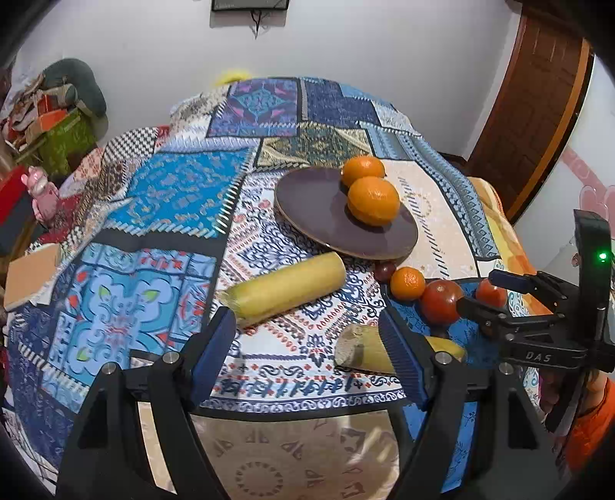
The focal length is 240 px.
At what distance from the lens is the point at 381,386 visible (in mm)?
156

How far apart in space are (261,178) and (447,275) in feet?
0.952

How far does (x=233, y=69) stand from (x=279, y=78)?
2.515ft

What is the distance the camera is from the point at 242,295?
0.172m

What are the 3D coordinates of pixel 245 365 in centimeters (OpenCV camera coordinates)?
(-4.8, 8.8, 15.9)

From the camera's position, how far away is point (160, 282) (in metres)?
0.195

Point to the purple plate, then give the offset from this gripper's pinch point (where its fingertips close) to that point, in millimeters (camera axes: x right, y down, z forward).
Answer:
[308, 200], offset (0, -96, 175)

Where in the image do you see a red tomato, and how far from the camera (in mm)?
(440, 305), 202 mm

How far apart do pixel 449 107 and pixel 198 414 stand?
7.346 ft

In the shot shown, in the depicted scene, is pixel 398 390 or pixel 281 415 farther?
pixel 398 390

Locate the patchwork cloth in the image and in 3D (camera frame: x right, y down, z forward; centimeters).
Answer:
[176, 193], at (-18.7, -7.7, 29.1)

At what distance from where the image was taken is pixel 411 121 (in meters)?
1.549

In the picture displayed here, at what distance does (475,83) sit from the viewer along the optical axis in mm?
1246

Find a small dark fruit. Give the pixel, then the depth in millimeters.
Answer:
(384,271), 239 millimeters

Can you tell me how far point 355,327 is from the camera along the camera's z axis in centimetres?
16.3

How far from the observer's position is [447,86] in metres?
1.288

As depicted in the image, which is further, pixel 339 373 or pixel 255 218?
pixel 255 218

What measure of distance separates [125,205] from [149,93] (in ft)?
4.163

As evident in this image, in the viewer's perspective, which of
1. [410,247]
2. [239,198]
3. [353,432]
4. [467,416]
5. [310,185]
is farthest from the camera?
[310,185]

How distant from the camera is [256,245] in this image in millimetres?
252

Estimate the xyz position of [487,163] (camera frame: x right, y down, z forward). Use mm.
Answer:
(1639, -772, 1601)
